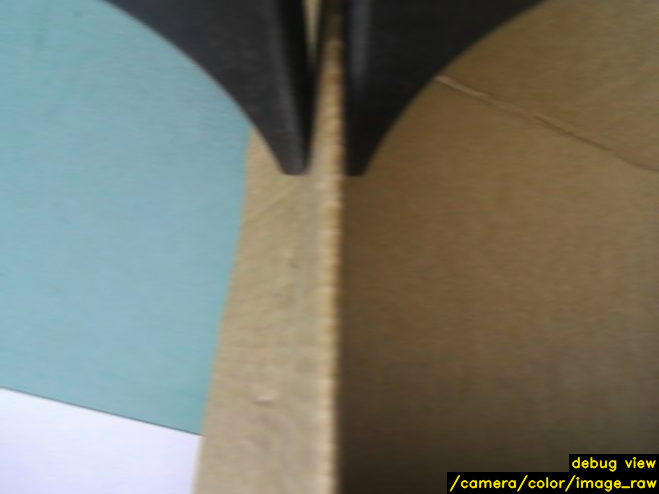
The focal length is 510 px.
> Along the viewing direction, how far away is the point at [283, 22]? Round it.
approx. 0.07 meters
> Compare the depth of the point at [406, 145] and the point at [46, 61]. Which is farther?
the point at [46, 61]
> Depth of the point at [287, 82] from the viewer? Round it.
approx. 0.08 meters
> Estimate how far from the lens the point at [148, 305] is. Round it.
approx. 0.50 meters
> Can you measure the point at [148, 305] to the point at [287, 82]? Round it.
approx. 0.46 meters
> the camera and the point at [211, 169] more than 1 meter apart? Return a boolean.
false
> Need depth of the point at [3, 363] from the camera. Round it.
approx. 0.52 meters
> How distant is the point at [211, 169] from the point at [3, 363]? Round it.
approx. 0.30 meters
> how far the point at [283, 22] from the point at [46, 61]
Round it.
approx. 0.41 meters
